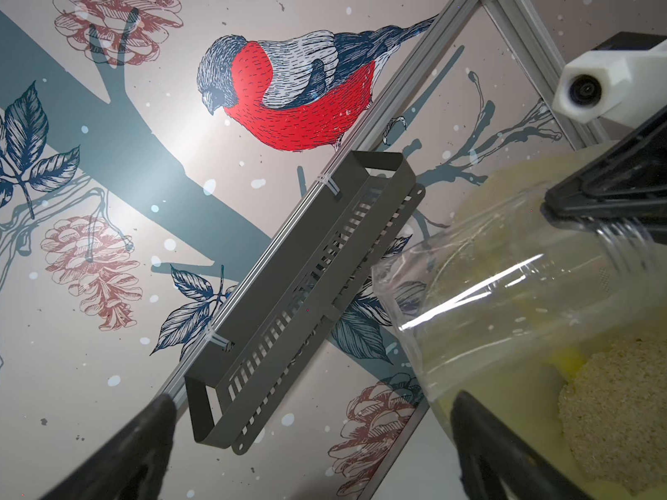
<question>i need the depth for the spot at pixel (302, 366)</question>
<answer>0.344 metres</answer>
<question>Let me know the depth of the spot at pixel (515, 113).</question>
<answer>0.610 metres</answer>
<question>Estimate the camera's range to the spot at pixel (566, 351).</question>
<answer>0.381 metres</answer>
